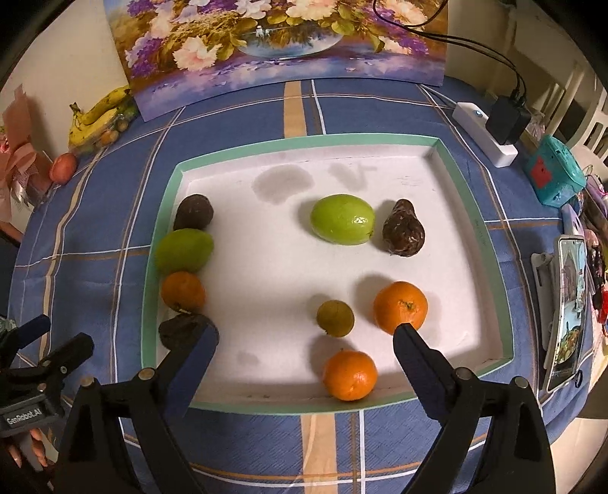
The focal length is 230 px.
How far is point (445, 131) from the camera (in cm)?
24.2
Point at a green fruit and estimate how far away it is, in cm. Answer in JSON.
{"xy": [184, 250], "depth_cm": 16.9}
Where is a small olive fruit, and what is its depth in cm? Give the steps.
Pixel: (335, 318)
Endpoints: (321, 304), (350, 332)
Apparent span = √((350 − 321)² + (332 − 304)²) = 40 px
Physical span ≈ 2.7 cm
Distance = focal length × physical span / apparent span = 230 × 2.7 / 40 = 15.5 cm
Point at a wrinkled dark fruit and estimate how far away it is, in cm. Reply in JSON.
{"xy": [178, 330], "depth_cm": 14.7}
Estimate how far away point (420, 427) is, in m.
0.131
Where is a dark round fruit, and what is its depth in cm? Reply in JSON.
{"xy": [192, 212], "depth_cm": 18.6}
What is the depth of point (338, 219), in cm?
16.4
